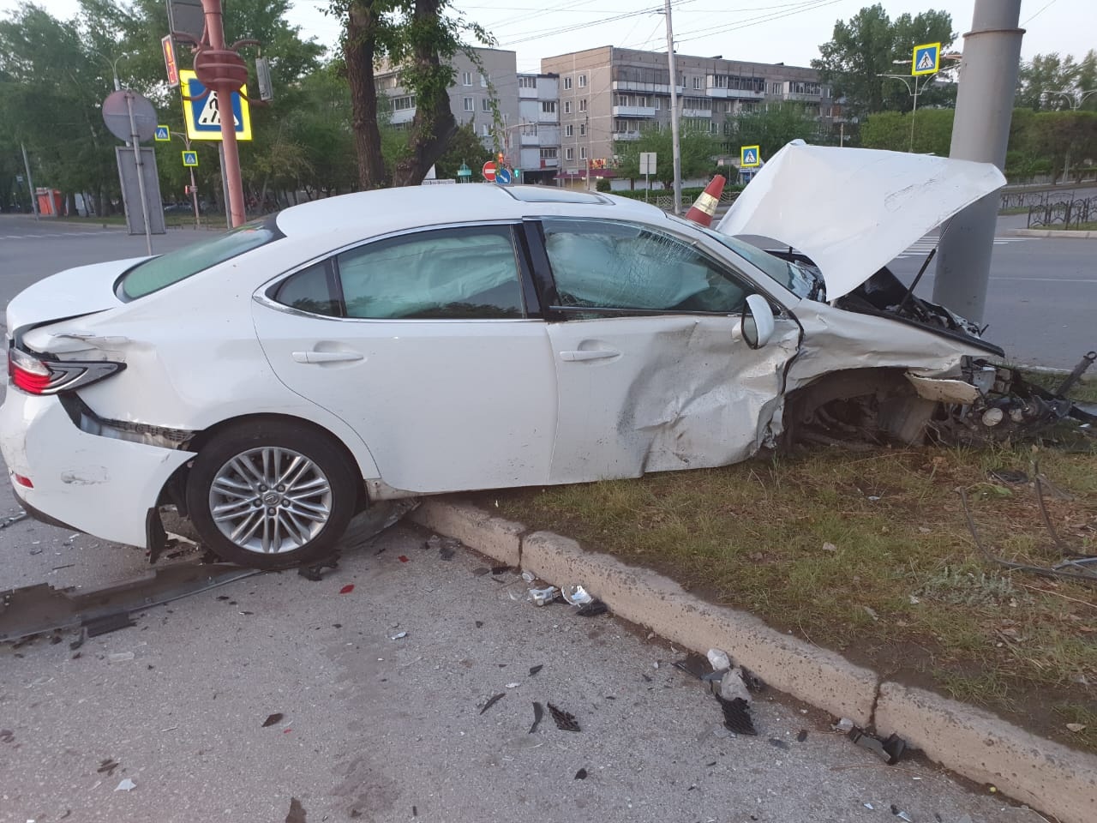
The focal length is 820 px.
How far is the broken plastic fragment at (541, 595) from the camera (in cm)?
369.5
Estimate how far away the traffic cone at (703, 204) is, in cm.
567.6
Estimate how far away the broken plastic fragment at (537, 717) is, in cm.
289.6
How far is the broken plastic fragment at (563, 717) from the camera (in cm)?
285.4
